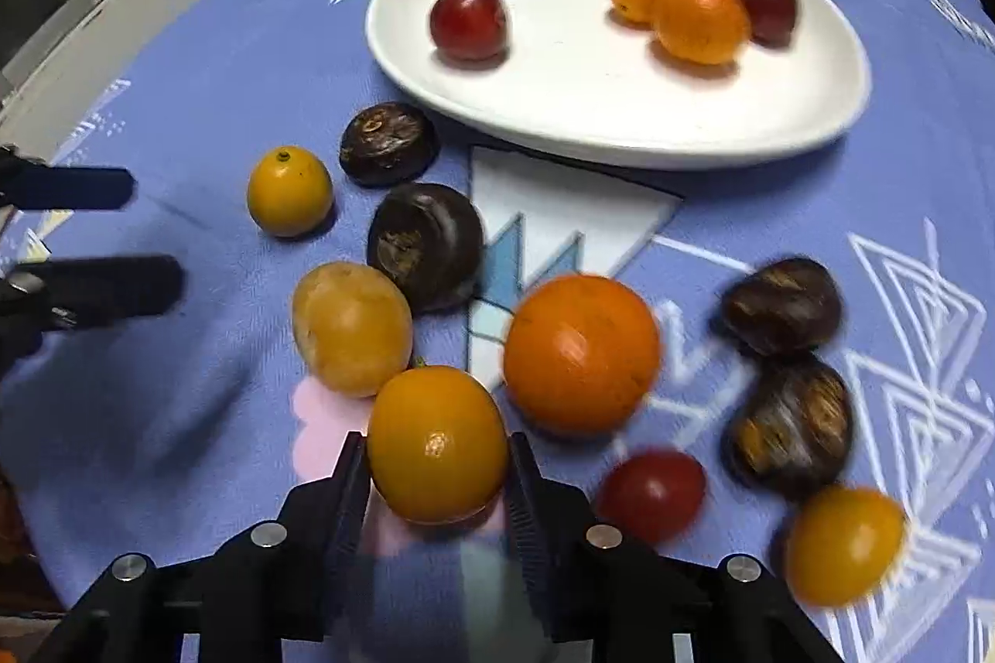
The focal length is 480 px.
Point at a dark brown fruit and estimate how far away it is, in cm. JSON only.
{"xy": [390, 142], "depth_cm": 18.0}
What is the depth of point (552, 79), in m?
0.191
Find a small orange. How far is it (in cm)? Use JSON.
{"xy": [699, 20], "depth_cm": 14.7}
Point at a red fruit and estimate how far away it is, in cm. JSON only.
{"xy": [467, 20], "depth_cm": 17.9}
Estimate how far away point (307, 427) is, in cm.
15.8
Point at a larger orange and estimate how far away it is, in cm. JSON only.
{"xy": [583, 338], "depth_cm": 11.2}
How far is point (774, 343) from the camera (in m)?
0.111
